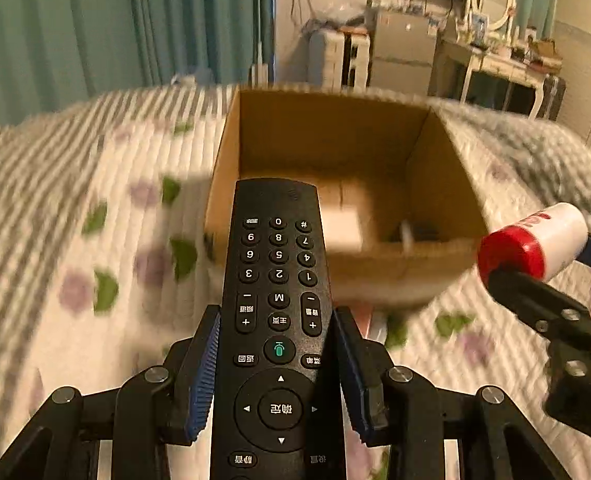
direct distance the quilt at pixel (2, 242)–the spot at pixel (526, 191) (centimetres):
60.6
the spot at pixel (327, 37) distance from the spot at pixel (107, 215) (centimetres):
158.4
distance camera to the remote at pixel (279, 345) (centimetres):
10.2
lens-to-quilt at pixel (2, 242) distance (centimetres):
22.0
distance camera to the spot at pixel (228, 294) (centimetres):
11.4
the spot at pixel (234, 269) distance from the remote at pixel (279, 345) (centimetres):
3.6
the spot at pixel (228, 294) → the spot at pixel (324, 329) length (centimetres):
3.7
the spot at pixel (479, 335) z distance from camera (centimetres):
25.9
